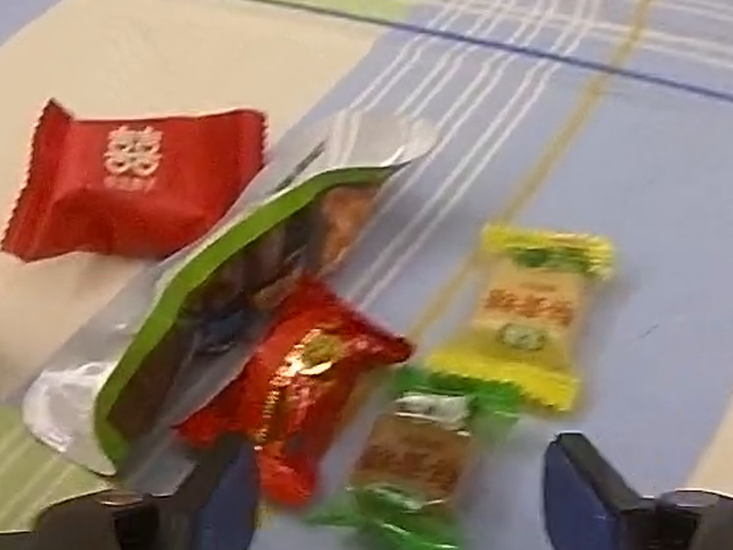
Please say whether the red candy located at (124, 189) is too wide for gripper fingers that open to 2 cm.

Yes

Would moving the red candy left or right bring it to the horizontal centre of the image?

Right

